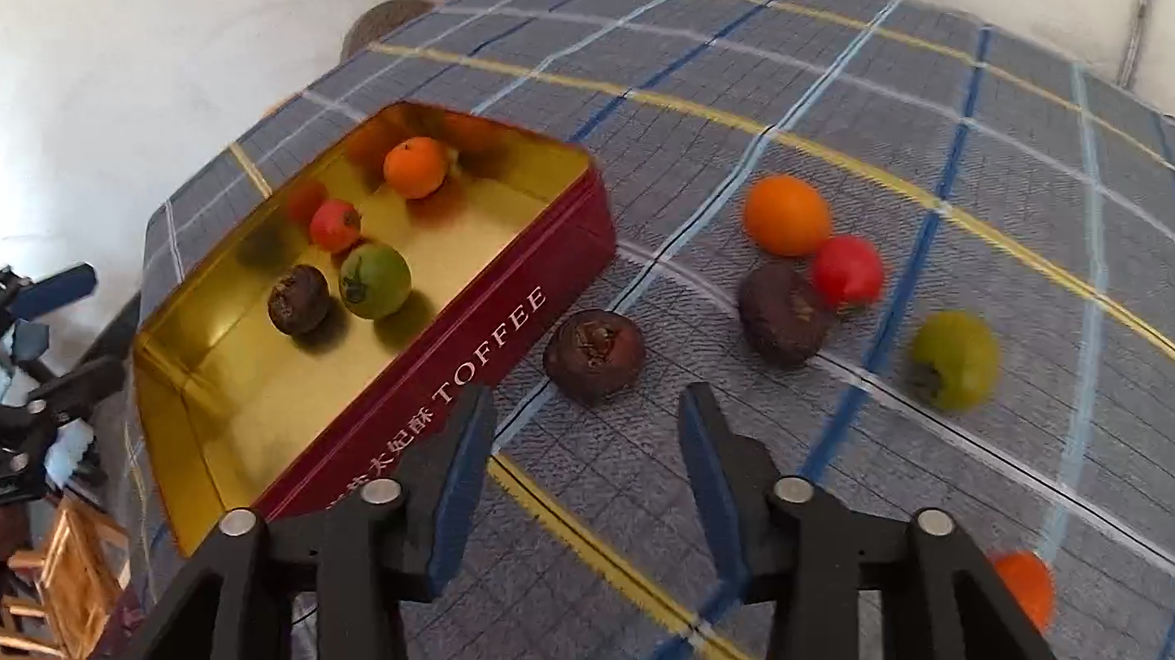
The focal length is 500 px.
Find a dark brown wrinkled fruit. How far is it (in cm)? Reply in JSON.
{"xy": [594, 353], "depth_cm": 17.8}
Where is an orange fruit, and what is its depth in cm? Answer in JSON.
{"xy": [784, 214], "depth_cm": 19.4}
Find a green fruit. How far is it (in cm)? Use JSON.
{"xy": [373, 273], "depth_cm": 21.4}
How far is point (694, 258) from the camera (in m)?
0.22
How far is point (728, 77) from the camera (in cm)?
32.2
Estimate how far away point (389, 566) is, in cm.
6.1
